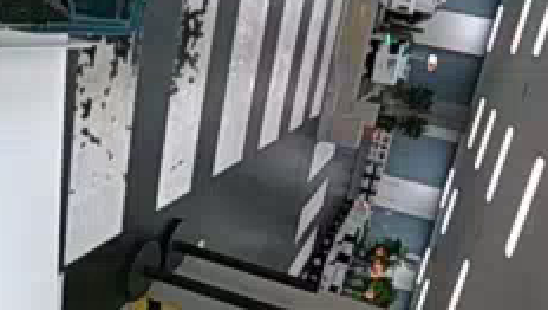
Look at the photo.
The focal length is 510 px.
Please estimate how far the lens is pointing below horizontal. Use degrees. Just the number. 14
